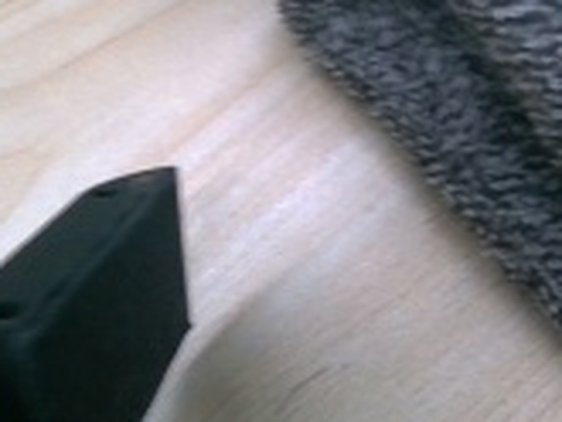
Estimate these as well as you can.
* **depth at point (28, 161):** 0.132 meters.
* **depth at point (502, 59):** 0.084 meters.
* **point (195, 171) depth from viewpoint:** 0.126 meters.
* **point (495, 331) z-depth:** 0.106 meters.
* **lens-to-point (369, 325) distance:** 0.110 meters.
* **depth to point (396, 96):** 0.102 meters.
